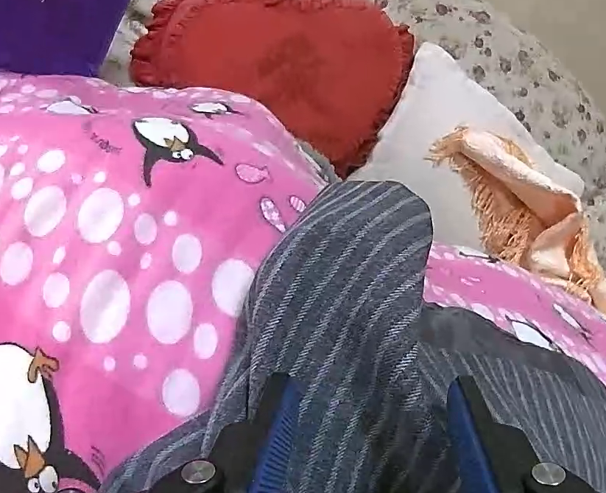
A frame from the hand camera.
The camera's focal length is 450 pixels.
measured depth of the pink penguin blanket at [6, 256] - 14.2 cm
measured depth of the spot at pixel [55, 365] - 13.1 cm
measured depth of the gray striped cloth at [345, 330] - 14.3 cm
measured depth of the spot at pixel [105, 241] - 16.2 cm
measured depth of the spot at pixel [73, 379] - 13.2 cm
